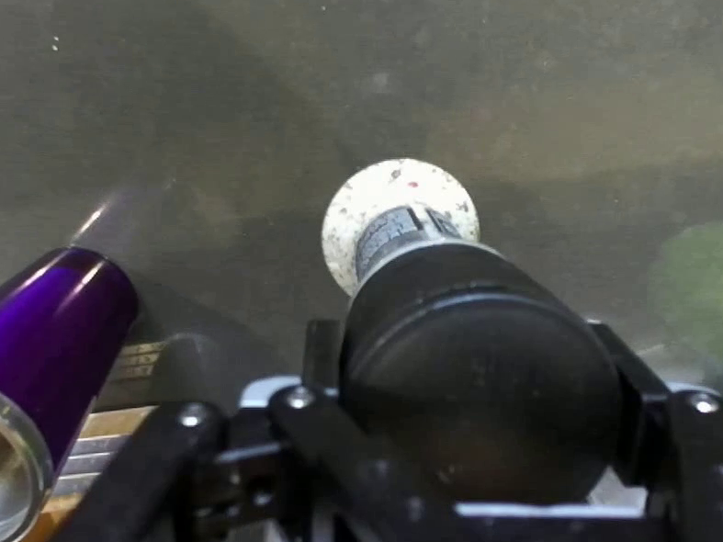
range to the purple tumbler at pixel column 26, row 355 - 0.277 m
the surface at column 544, row 305 distance to camera - 0.130 m
spatial distance the purple tumbler at pixel column 26, row 355 to the surface at column 297, row 1 - 0.206 m
the surface at column 129, row 529 depth value - 0.086 m
the surface at column 707, row 365 distance to camera - 0.407 m
the surface at column 123, row 74 ↔ the surface at column 544, row 305 distance - 0.286 m
the surface at column 123, row 74 camera distance - 0.344 m
depth of the surface at column 707, row 276 - 0.386 m
